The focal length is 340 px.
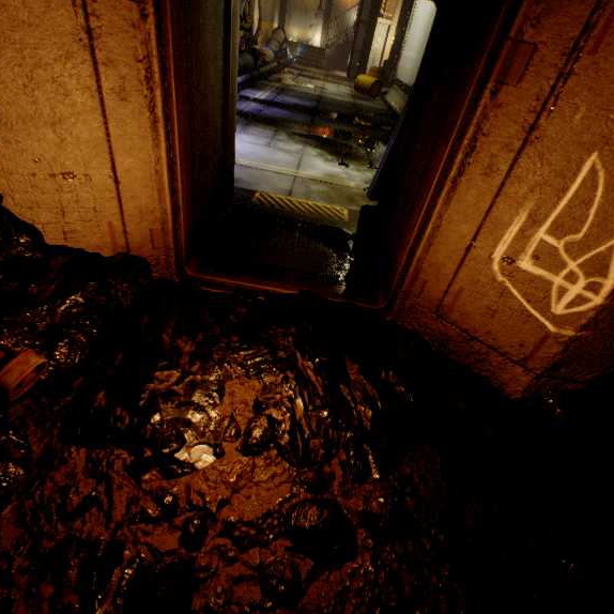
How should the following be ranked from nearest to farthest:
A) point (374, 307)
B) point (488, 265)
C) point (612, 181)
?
point (612, 181) < point (488, 265) < point (374, 307)

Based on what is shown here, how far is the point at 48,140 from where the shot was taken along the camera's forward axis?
6.75 feet

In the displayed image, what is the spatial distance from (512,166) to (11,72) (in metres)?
2.87

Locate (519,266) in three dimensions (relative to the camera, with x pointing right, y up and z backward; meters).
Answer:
(1.45, 0.27, -2.32)

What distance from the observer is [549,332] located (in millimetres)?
2352

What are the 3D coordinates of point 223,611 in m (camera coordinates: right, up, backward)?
(-0.34, -1.22, -1.38)

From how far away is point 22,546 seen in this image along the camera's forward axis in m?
1.43

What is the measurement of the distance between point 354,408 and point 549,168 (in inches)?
73.5

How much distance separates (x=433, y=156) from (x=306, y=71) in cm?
2396

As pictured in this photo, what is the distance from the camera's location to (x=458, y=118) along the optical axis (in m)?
2.25

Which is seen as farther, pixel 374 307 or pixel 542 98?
pixel 374 307

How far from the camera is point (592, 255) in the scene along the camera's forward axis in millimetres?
2033

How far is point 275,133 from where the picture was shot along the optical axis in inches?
325

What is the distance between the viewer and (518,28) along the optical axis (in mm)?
1846

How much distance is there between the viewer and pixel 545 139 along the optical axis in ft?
6.47

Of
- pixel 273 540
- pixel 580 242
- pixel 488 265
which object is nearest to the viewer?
pixel 273 540

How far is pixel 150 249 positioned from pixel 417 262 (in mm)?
2185

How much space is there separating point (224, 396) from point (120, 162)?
1.71 meters

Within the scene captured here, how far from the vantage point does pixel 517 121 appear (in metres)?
2.03

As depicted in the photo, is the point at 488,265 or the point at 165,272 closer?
the point at 488,265

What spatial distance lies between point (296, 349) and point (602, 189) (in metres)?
2.07

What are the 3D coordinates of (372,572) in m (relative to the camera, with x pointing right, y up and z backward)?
(0.30, -1.20, -1.54)

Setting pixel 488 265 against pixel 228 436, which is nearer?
pixel 228 436
